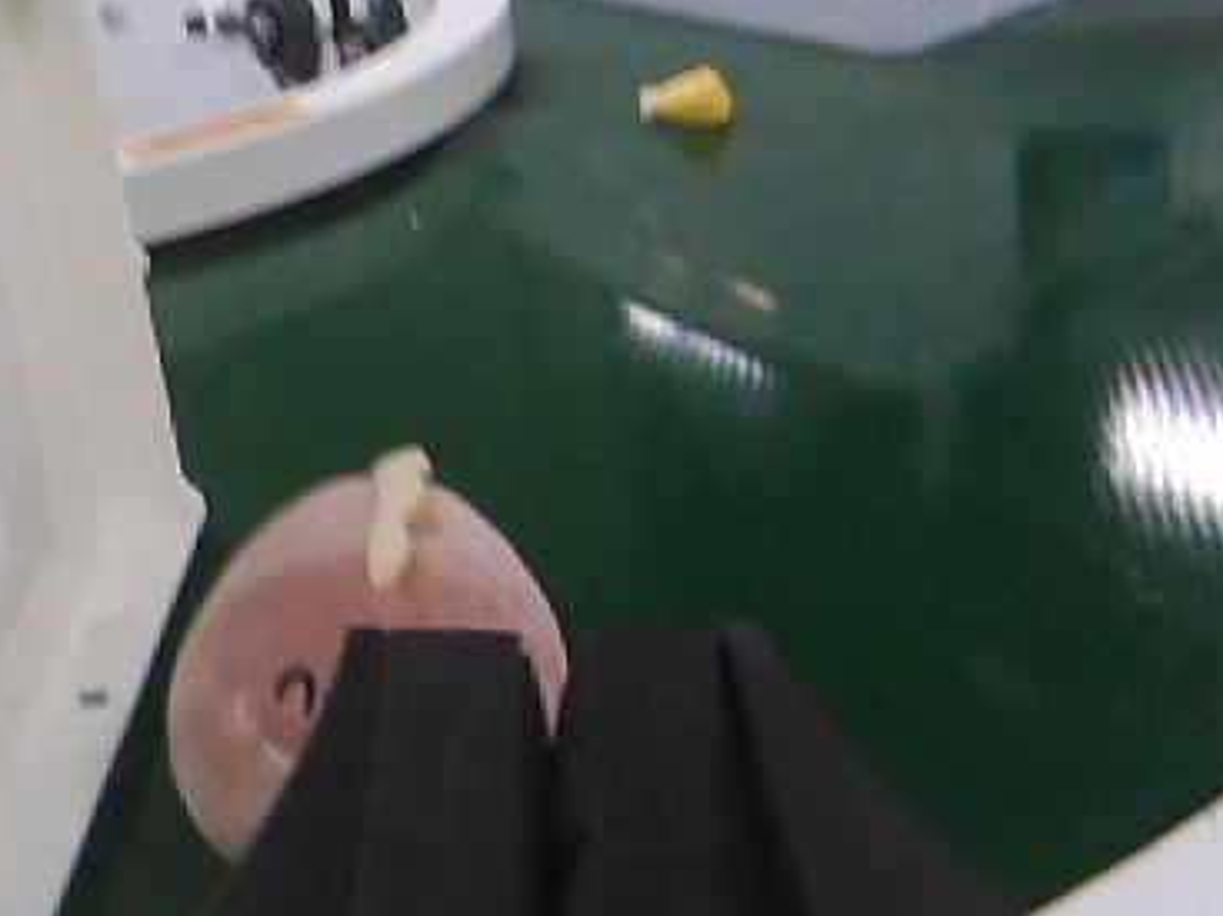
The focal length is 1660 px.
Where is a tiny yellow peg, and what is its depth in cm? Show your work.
Pixel: (684, 94)
Edge pixels: (638, 96), (731, 96)
Apparent size = 731 - 638 = 93 px
Actual size ≈ 4.7 cm
Distance = focal length * actual size / apparent size = 1660 * 4.7 / 93 = 83.9 cm
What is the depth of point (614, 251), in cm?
66.5
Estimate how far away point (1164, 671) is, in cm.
38.8
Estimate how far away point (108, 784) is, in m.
0.39
